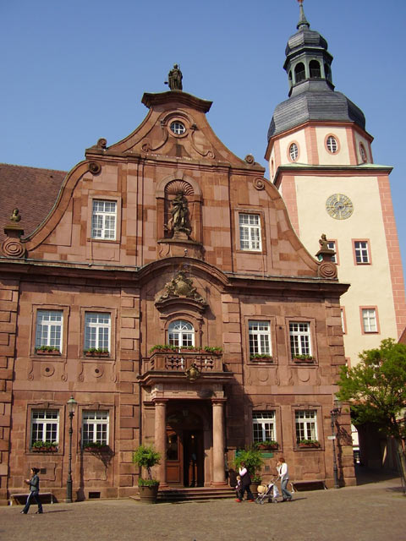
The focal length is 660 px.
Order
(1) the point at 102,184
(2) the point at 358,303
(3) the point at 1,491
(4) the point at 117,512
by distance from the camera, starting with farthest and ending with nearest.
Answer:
(2) the point at 358,303 > (1) the point at 102,184 > (3) the point at 1,491 > (4) the point at 117,512

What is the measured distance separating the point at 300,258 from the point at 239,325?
4.44 m

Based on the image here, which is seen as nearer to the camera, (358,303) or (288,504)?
(288,504)

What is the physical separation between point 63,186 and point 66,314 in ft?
17.7

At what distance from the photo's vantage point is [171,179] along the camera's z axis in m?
28.3

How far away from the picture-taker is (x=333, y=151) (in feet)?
131

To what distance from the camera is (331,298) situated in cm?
2861

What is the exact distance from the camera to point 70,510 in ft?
66.0

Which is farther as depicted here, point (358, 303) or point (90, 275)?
point (358, 303)

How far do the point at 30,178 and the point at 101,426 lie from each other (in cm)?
1332

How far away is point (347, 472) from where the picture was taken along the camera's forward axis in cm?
2653

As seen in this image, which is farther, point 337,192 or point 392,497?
point 337,192

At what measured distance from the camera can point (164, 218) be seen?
27734 millimetres

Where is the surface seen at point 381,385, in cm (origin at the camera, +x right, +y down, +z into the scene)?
(587, 379, 2167)

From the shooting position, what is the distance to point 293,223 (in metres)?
37.7

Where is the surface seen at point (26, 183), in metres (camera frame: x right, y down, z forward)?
(-8.39, -4.16, 31.39)

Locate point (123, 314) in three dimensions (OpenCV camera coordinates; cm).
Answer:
(-311, 173, 2572)

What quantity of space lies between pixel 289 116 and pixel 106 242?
19.9m

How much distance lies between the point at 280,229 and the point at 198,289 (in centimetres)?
505

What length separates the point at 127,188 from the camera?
27.7 meters

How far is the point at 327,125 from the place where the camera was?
133ft

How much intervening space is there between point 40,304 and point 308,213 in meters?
18.4

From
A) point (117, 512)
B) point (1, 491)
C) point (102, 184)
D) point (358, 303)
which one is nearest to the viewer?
point (117, 512)
